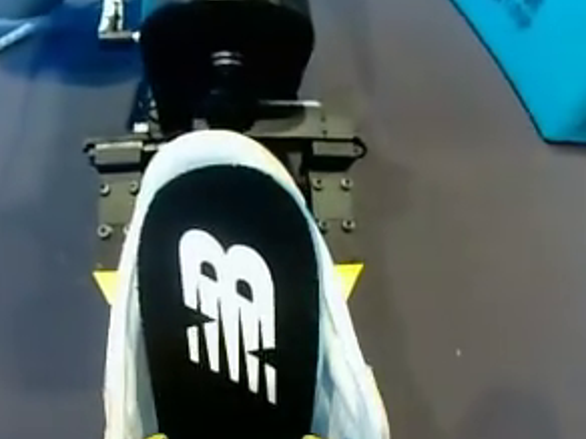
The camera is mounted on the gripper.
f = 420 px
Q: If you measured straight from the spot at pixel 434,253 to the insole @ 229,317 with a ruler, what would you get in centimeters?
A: 15.9 cm.
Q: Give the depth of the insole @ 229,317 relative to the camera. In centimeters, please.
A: 12.7 cm.
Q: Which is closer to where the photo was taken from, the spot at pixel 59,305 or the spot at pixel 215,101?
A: The spot at pixel 215,101.
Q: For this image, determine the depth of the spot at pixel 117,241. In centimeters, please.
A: 17.3 cm.
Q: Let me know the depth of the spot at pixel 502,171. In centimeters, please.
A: 28.2 cm.
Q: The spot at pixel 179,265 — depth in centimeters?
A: 12.5 cm.
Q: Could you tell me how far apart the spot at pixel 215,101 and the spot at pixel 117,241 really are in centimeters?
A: 7.5 cm.
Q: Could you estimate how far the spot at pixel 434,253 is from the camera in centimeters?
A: 24.6 cm.
